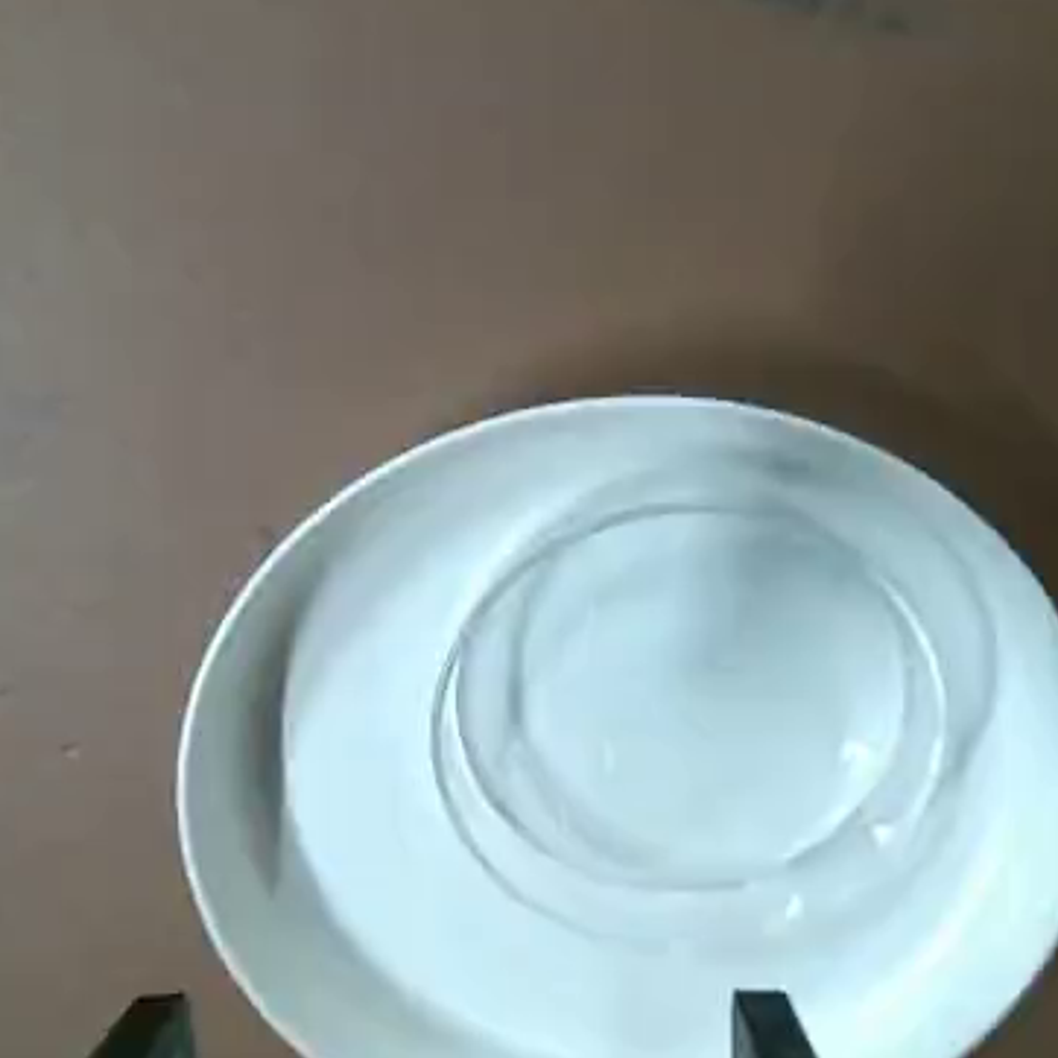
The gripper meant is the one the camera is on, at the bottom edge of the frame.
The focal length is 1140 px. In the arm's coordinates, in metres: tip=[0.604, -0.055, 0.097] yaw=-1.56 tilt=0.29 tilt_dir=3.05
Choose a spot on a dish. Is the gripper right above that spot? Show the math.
Dish: pixel (650, 767)
Where the gripper would land: (504, 718)
Offset right in the picture ≈ 0.031 m
Offset up in the picture ≈ -0.012 m
Picture right, in the arm's axes = (cos(yaw), sin(yaw)) = (cos(-1.56), sin(-1.56)) = (0.011, -1.000)
Picture up, in the arm's axes = (-sin(yaw), cos(yaw)) = (1.000, 0.011)
Move = offset right × picture right + offset up × picture up = 0.031 × (0.011, -1.000) + (-0.012) × (1.000, 0.011) = (-0.012, -0.031) m
Goal = tip + move = (0.604, -0.055) + (-0.012, -0.031) = (0.592, -0.086) m
Distance to move = √((-0.012)² + (-0.031)²) = 0.033 m
Lined up (within 0.02 m)? 0.033 ≥ 0.02, so no
